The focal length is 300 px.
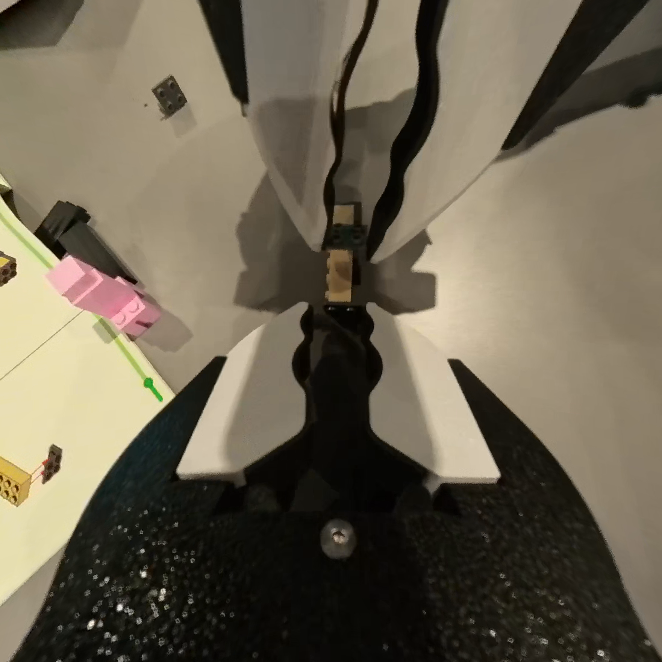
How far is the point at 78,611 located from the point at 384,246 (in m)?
0.112

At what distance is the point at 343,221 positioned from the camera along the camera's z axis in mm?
138

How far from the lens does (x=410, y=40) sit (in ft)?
0.623

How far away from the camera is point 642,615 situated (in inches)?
4.26

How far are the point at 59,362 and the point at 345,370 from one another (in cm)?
14.4

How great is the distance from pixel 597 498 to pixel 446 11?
165 millimetres

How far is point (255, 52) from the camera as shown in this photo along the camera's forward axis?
6.8 centimetres

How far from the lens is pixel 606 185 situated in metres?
0.152

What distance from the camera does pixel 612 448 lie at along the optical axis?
0.402ft

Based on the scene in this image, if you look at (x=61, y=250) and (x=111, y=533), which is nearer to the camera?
(x=111, y=533)

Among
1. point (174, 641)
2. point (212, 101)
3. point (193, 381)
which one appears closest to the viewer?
point (174, 641)

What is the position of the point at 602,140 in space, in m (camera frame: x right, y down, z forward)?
(0.145, -0.102, 0.159)

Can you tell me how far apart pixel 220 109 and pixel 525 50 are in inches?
7.33

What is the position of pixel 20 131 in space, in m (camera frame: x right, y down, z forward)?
(-0.204, -0.132, 0.201)

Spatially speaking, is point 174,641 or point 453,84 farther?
point 453,84

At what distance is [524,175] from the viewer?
0.518 feet

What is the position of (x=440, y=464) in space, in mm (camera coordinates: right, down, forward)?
(24, 29, 65)

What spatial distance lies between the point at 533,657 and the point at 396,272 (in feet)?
0.438

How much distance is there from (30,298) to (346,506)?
0.615 feet

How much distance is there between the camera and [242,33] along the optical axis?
0.065m

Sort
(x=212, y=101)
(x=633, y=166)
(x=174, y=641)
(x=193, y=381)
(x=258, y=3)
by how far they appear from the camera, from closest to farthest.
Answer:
(x=174, y=641)
(x=258, y=3)
(x=193, y=381)
(x=633, y=166)
(x=212, y=101)

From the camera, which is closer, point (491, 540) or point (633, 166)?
point (491, 540)

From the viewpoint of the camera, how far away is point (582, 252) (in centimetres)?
14.4
